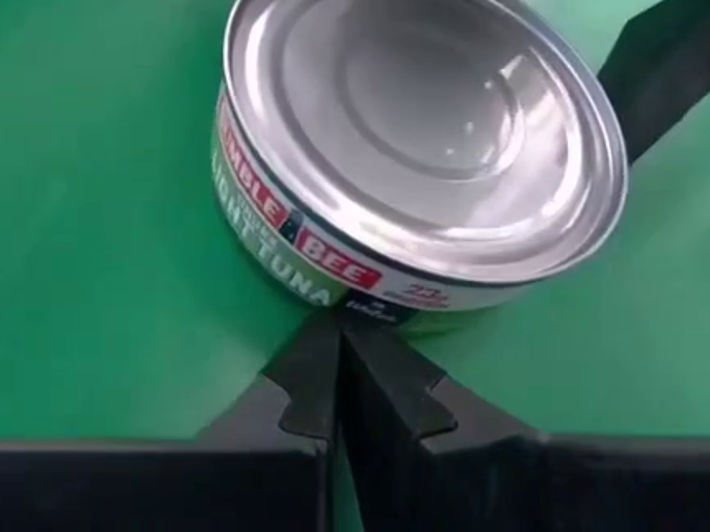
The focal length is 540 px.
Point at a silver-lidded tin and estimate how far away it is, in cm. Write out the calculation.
Location: (418, 157)
Edge pixels: (224, 90), (623, 200)
Size in pixels = √((623 - 224)² + (200 - 90)²) = 414 px
True size ≈ 8.0 cm
Distance = focal length × true size / size in pixels = 540 × 8.0 / 414 = 10.4 cm
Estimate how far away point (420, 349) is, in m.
0.12
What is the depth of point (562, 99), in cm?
11.1
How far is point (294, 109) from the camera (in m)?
0.10
